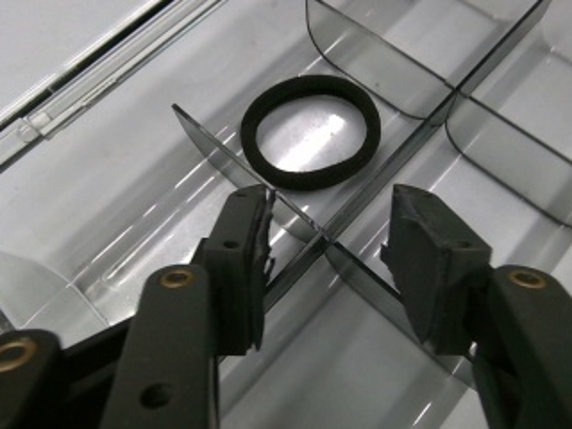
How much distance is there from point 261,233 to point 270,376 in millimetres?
55

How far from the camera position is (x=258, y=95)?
0.145 meters

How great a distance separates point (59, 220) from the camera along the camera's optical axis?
13.3 centimetres

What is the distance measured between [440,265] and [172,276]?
4.2 cm

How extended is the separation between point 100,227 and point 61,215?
1.6cm

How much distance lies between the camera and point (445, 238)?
63 millimetres

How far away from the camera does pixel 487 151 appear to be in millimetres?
121

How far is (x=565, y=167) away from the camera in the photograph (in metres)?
0.101

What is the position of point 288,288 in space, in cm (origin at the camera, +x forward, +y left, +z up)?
(10.7, -0.1, -2.0)

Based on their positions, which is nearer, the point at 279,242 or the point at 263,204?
the point at 263,204

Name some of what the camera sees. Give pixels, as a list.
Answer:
- black ring [311,131]

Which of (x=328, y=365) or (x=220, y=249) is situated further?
(x=328, y=365)

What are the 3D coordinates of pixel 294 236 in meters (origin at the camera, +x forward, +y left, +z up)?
(0.122, -0.003, -0.007)

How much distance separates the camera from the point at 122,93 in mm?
151

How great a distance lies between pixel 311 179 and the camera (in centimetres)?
12.2

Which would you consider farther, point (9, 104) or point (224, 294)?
point (9, 104)

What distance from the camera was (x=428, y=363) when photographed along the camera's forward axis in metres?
0.108

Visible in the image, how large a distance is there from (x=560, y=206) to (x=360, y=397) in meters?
0.083
